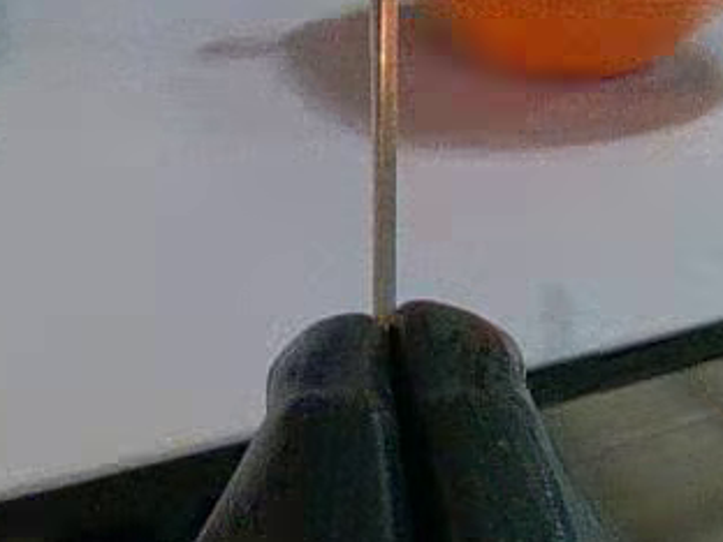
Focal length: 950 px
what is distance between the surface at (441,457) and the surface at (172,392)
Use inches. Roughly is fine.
~6 in.
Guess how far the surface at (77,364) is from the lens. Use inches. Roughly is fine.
~9 in.
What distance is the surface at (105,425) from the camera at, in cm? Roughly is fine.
~21 cm.
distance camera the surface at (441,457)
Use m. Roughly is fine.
~0.07 m.
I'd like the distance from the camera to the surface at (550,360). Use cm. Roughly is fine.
~24 cm.
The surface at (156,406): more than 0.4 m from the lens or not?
No.
